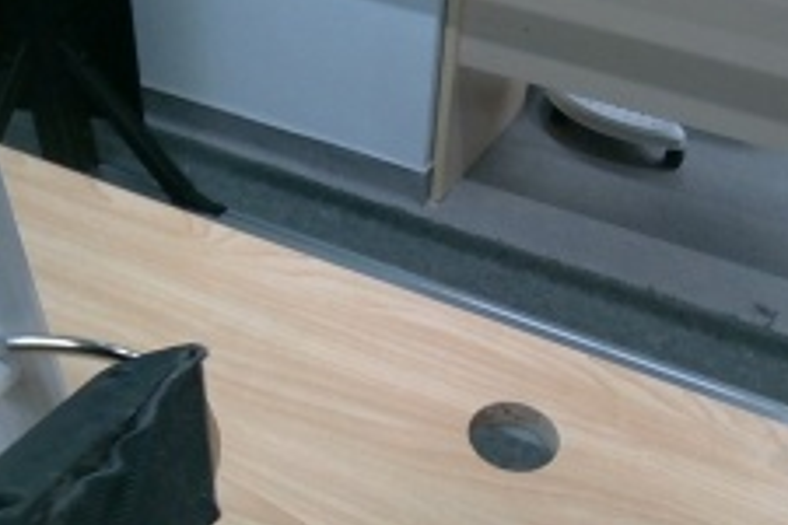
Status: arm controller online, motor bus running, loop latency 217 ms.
Question: How much is the width of the small dark round disc at x=513, y=435? No need to be exact.
Answer: about 0.05 m

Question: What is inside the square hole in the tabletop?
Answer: The hole is round, not square.

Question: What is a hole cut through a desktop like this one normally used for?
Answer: Passing cables through

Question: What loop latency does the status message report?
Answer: 217 ms

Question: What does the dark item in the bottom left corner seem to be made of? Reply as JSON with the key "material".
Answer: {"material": "fabric"}

